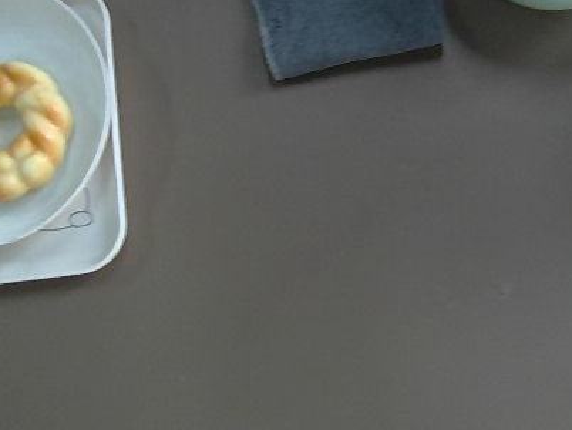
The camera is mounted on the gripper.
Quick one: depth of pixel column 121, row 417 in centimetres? 46.0
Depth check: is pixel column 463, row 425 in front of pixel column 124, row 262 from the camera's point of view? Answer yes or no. Yes
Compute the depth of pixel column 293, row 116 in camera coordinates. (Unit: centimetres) 46.8
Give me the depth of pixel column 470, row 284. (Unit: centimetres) 42.7
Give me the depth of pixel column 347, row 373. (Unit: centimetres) 43.4
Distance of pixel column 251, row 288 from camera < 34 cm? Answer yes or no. No
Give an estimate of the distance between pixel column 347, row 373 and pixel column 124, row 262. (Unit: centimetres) 17.8
